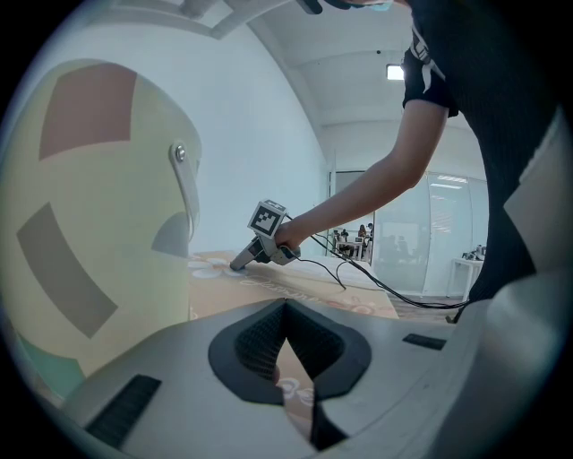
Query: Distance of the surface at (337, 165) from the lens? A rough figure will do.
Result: In camera coordinates, the surface at (337, 165) has a depth of 254 centimeters.
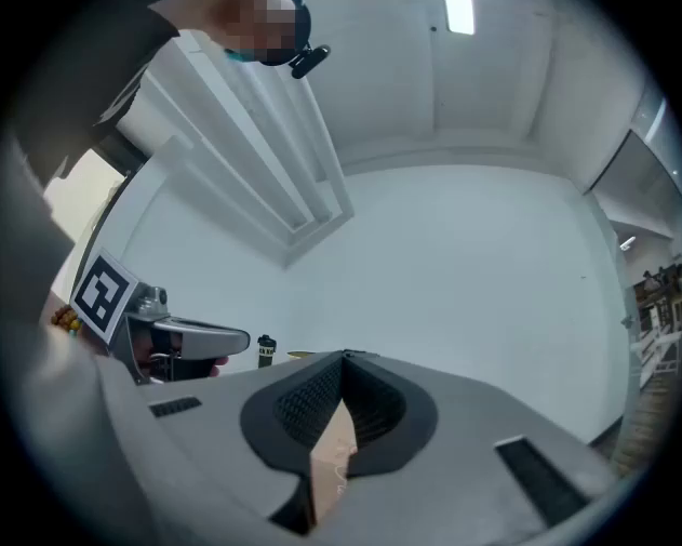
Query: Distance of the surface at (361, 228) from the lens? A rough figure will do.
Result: In camera coordinates, the surface at (361, 228) has a depth of 116 centimeters.
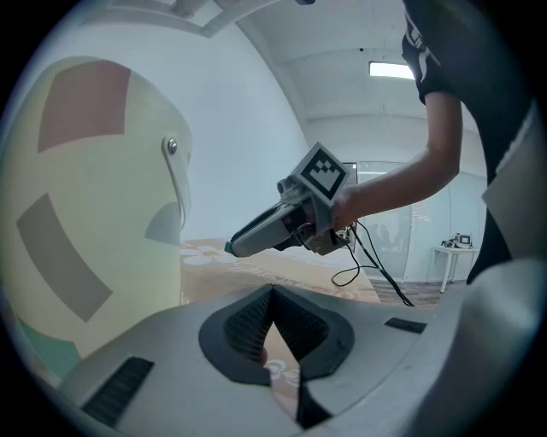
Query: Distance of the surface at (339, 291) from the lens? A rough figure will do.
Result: In camera coordinates, the surface at (339, 291) has a depth of 20 centimeters.
